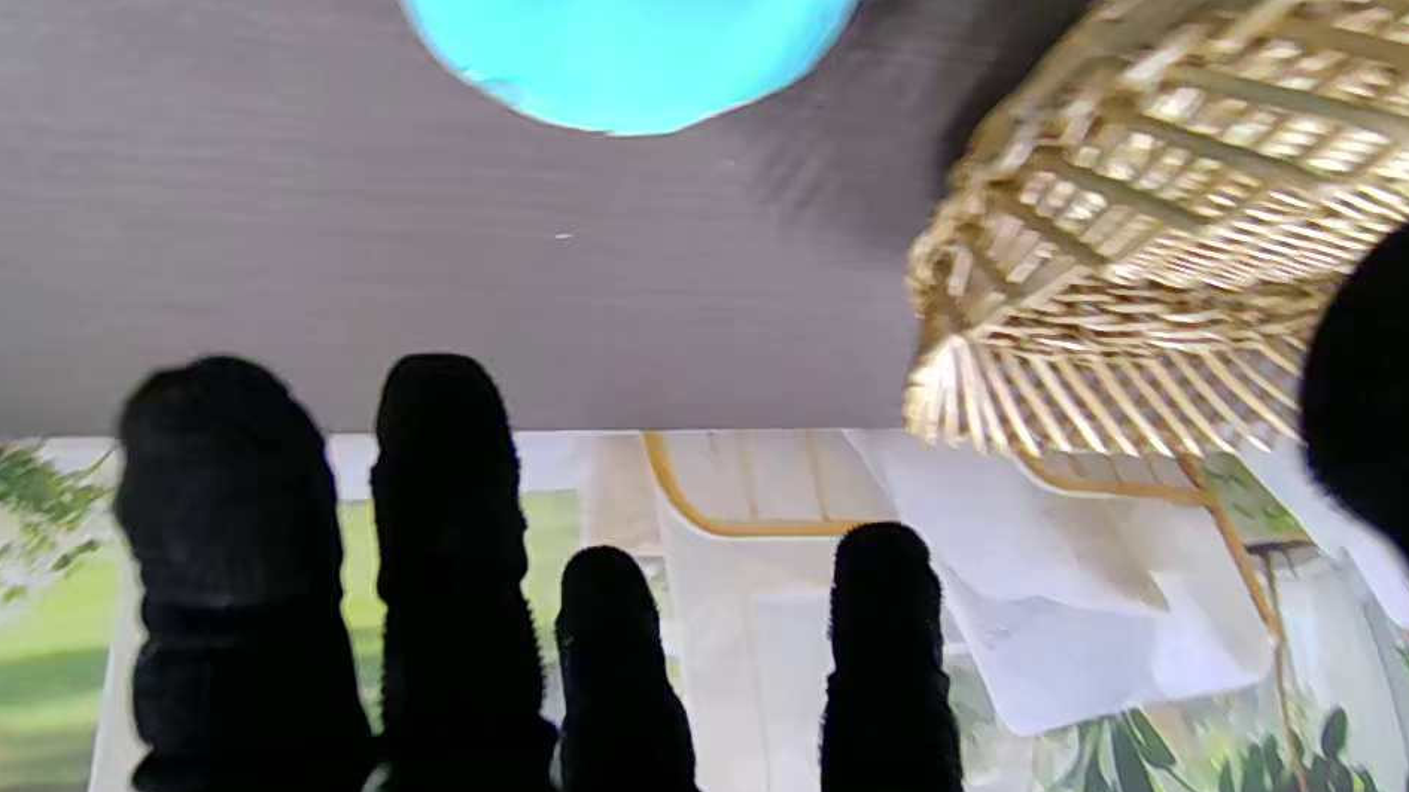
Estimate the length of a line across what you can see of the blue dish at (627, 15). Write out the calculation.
True size: about 9.0 cm
Edge pixels: (416, 32), (840, 32)
Apparent size = 840 - 416 = 424 px
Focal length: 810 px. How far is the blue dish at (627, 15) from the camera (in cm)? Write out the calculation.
Distance = focal length * true size / apparent size = 810 * 9.0 / 424 = 17.2 cm
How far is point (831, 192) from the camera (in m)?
0.263
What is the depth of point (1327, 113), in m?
0.137
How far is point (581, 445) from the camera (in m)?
0.516
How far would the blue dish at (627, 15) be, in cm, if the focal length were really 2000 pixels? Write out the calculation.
Distance = focal length * true size / apparent size = 2000 * 9.0 / 424 = 42.5 cm
